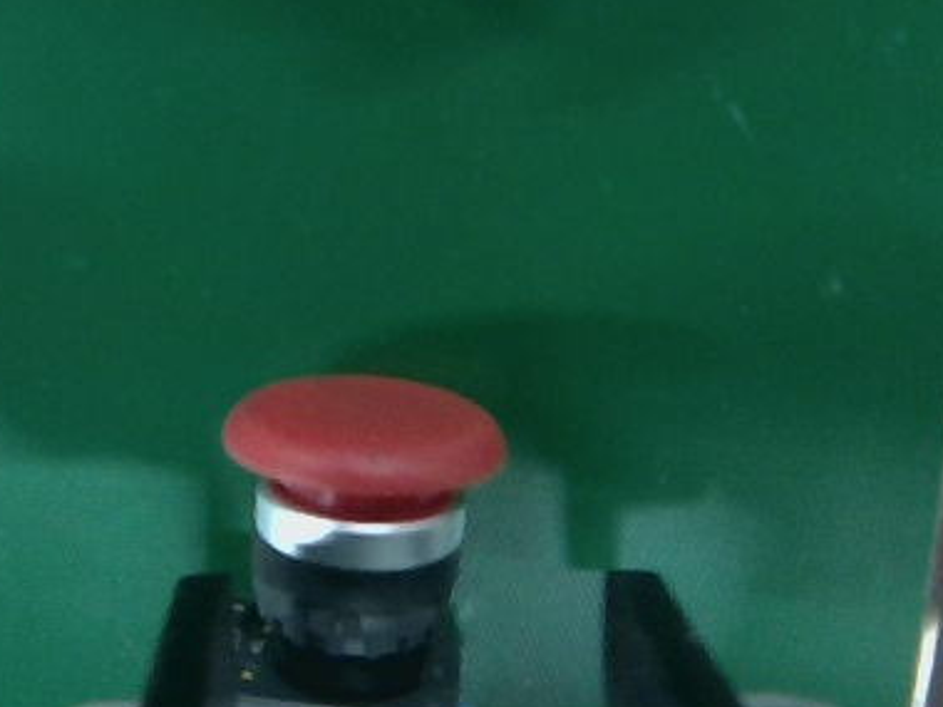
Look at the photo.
Q: If I want the fingers aimed exactly at the red-capped button, how do I shift them without going forward? A rough figure will do.
A: left: 1 centimeter, up: 3 centimeters
